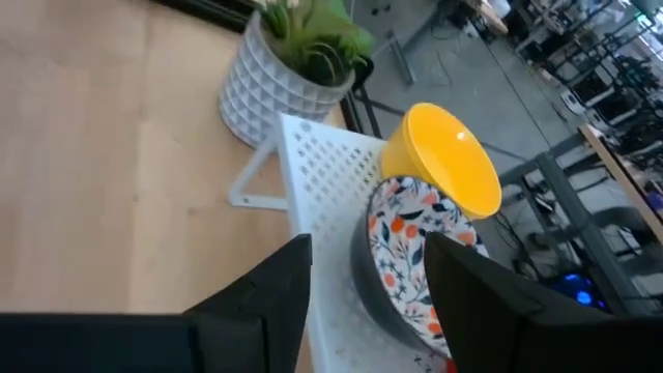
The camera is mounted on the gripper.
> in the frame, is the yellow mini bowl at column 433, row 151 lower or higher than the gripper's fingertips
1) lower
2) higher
2
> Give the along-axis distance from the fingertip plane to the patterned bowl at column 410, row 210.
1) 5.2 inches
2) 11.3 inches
1
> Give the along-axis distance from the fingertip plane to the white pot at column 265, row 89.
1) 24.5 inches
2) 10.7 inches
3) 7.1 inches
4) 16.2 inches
2
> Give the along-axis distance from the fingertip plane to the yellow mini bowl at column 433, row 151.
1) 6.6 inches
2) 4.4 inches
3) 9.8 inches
3
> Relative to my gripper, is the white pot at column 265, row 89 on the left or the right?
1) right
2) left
2
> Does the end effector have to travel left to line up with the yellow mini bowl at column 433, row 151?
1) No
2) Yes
1
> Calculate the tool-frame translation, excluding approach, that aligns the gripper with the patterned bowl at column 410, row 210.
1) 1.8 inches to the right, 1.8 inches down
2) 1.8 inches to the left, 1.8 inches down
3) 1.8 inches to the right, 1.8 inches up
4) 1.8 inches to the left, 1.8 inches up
1
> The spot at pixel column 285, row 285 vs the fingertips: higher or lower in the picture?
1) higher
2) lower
2
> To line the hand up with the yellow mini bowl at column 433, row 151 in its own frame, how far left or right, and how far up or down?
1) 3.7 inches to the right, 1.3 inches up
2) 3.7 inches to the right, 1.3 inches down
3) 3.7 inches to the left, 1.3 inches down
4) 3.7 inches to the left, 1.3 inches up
2
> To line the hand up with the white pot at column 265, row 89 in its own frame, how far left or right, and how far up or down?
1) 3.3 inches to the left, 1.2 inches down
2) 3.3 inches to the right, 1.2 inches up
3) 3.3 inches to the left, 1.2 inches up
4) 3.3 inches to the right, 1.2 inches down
3
